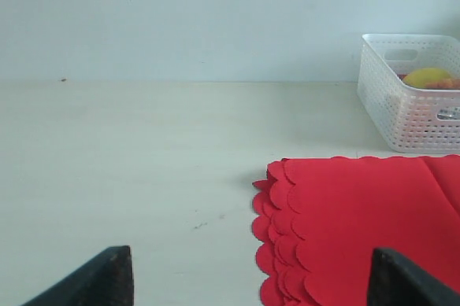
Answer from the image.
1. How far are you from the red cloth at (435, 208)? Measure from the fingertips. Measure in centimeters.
32.2
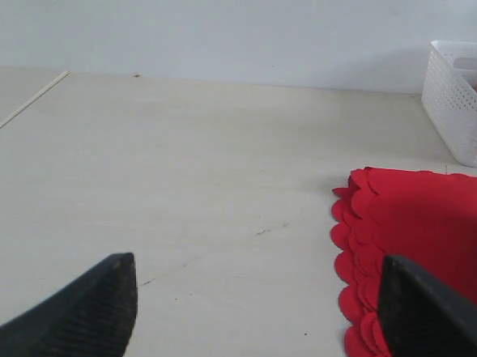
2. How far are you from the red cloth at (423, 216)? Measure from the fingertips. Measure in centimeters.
27.2
